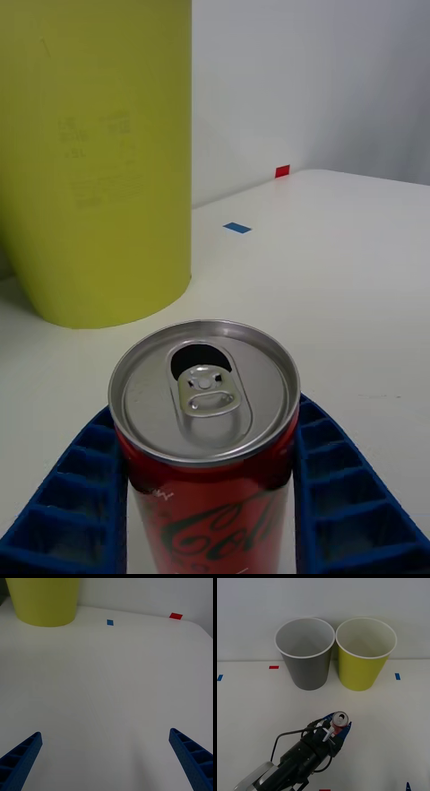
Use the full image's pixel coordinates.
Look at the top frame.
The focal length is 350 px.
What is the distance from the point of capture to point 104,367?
0.833 ft

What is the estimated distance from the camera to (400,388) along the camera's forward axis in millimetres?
221

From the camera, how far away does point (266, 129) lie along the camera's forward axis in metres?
0.586

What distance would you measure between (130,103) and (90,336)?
176mm

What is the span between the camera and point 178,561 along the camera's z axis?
0.351ft

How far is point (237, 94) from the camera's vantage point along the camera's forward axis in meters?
0.519

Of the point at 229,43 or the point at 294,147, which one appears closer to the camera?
the point at 229,43

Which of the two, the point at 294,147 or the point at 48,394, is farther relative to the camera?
the point at 294,147

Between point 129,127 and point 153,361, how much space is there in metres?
0.169

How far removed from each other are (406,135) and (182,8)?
83.7cm

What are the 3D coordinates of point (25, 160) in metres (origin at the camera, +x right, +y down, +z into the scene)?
(-0.116, -0.079, 0.214)

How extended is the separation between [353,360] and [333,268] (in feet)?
0.453

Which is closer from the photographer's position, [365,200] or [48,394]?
[48,394]

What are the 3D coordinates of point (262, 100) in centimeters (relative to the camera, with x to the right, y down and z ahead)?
(7.6, -29.7, 55.4)

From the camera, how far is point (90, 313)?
0.940 feet

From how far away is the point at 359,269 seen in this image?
1.157ft

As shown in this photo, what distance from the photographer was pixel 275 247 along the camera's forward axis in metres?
0.410
